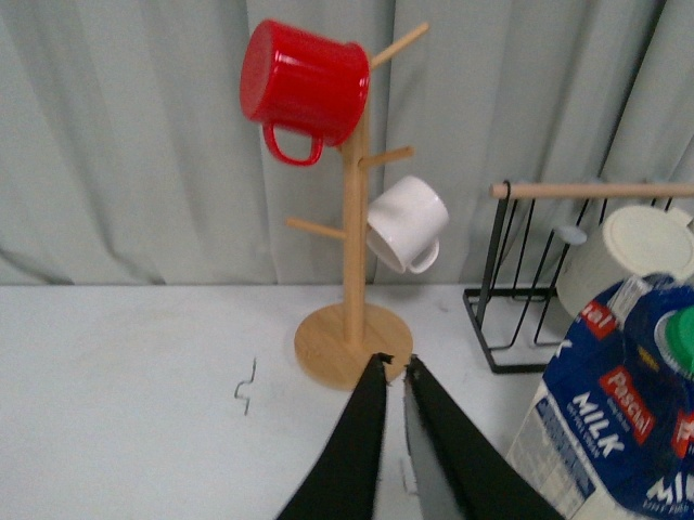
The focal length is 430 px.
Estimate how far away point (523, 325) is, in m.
0.495
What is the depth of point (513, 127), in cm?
43.7
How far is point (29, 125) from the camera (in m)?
0.404
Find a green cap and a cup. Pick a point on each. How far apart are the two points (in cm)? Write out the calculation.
Green cap: at (680, 324), depth ≈ 18.8 cm
Cup: at (408, 217), depth ≈ 38.5 cm
Difference across the image ≈ 11.5 cm
Depth difference = 38.5 - 18.8 = 19.7 cm
Total distance = √(difference across the image² + depth difference²) = √(11.5² + 19.7²) = 22.8 cm
